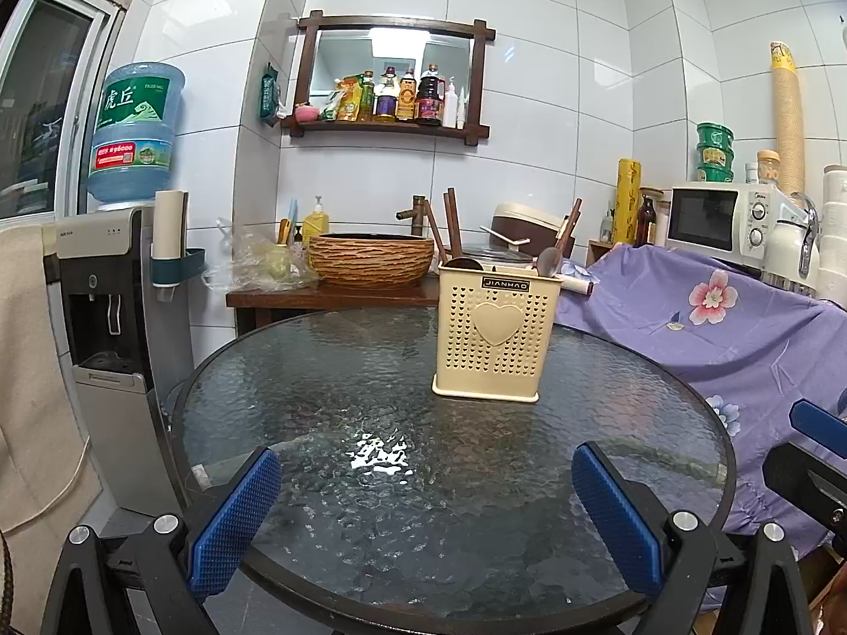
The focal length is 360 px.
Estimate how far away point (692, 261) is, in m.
0.856
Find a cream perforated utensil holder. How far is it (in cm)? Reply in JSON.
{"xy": [496, 334], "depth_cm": 41.4}
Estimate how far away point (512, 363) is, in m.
0.427
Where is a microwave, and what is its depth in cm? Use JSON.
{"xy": [718, 219], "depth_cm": 79.1}
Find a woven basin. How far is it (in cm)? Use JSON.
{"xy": [369, 255], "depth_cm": 93.4}
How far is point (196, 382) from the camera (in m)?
0.413
